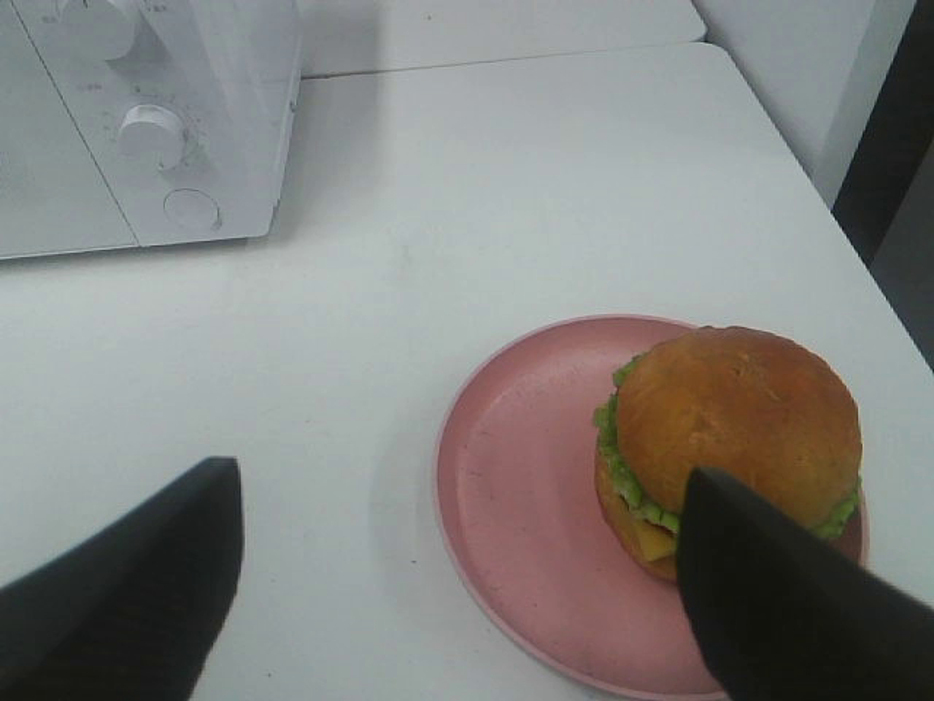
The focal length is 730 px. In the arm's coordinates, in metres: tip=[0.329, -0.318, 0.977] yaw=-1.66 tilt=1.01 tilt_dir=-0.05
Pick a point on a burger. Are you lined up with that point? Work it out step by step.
Burger: pixel (730, 433)
Going straight down, the gripper lands: below the picture
Error right in the picture ~ 0.095 m
Error up in the picture ~ 0.086 m
Picture right, in the arm's axes = (cos(yaw), sin(yaw)) = (cos(-1.66), sin(-1.66)) = (-0.089, -0.996)
Picture up, in the arm's axes = (-sin(yaw), cos(yaw)) = (0.996, -0.089)
Move = error right * picture right + error up * picture up = 0.095 * (-0.089, -0.996) + 0.086 * (0.996, -0.089) = (0.077, -0.102) m
New position = tip + move = (0.329, -0.318) + (0.077, -0.102) = (0.406, -0.420) m
Length of the move = sqrt(0.077**2 + (-0.102)**2) = 0.128 m
Lined up (within 0.02 m)? 0.128 >= 0.02, so no
